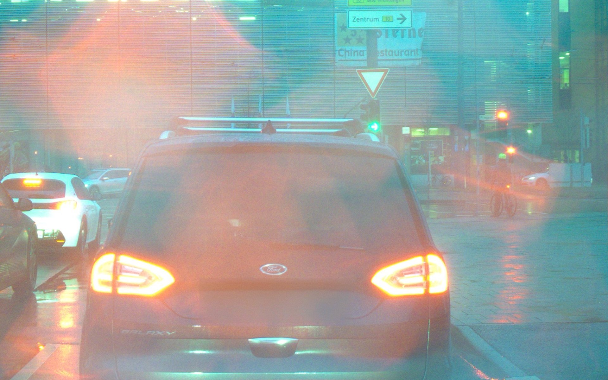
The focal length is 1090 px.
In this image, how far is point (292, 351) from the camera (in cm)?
472

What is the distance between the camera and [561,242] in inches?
754

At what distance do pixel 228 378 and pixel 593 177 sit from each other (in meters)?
59.9

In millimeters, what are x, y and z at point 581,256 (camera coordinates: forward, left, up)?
(16495, -4245, -1067)

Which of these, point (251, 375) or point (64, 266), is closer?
point (251, 375)

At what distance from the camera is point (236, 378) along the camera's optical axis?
4695mm

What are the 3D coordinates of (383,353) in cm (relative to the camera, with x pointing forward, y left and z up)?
(471, -35, -72)

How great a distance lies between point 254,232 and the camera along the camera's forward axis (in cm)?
474

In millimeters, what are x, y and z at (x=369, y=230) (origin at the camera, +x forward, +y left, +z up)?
(4763, -297, -193)

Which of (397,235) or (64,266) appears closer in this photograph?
(397,235)

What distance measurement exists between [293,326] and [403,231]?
638 mm

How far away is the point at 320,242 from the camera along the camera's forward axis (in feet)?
15.8

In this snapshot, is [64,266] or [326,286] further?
[64,266]

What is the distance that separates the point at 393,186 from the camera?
4.84 meters

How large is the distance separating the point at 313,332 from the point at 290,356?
0.15m

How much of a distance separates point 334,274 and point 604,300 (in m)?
7.58

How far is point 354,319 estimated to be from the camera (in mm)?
4707

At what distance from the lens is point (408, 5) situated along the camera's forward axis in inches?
1065

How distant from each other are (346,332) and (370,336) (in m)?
0.11

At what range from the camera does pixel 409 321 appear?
4754 millimetres

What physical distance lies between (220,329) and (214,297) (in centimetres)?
15
